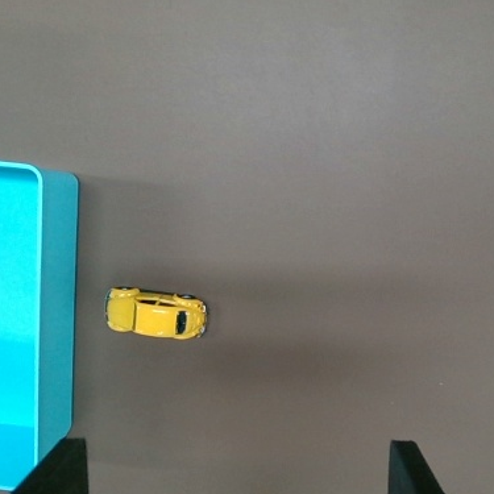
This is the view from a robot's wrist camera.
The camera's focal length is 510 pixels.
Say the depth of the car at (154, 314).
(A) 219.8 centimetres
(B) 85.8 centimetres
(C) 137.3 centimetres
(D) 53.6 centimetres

D

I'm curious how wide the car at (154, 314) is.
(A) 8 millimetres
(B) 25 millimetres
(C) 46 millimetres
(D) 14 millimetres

C

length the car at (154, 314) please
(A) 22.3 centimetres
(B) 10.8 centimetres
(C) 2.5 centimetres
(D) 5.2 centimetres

B

